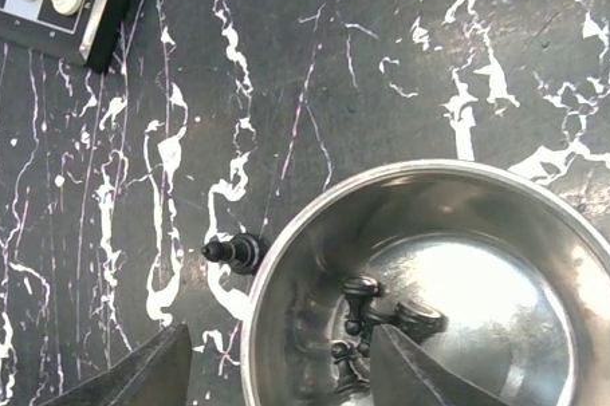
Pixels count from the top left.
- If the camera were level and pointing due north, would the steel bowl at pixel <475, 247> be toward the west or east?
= east
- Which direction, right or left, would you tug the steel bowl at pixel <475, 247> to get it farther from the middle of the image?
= right
